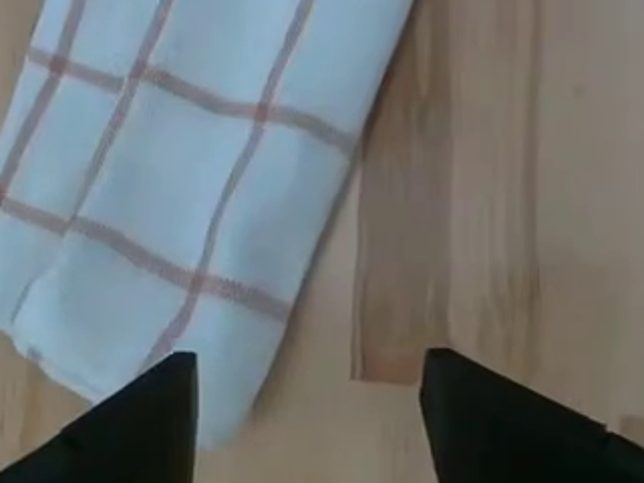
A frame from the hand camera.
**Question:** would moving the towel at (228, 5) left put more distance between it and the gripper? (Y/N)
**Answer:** Y

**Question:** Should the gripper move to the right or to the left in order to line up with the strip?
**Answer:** Left

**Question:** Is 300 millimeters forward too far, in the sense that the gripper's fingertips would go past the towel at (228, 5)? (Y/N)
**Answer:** Y

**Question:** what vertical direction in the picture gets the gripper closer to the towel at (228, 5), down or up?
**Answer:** Up

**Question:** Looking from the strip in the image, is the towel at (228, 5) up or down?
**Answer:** Up

